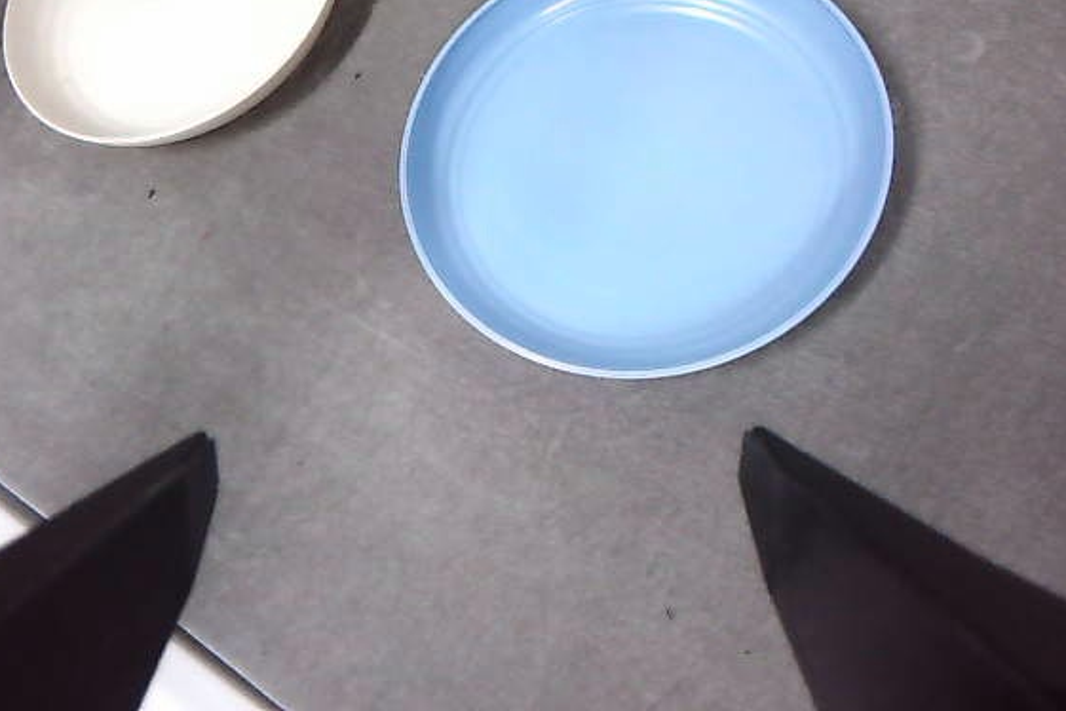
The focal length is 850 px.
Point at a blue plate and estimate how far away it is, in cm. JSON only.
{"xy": [647, 151], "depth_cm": 37.6}
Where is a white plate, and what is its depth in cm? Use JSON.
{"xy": [152, 27], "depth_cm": 47.5}
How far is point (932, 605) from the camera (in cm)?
7.8
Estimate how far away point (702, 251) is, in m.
0.355
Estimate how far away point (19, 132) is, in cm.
47.9
